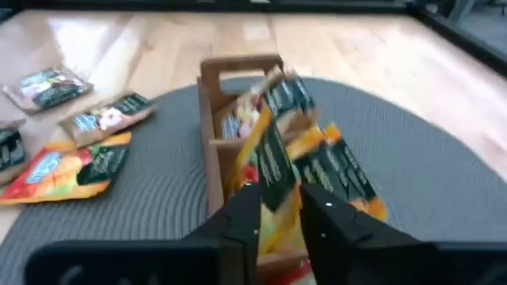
What is the projected distance from the fingertips to the orange tea bag @ x=272, y=171 along the approach direction in cm? Tell me briefly.
Approximately 2.2 centimeters.

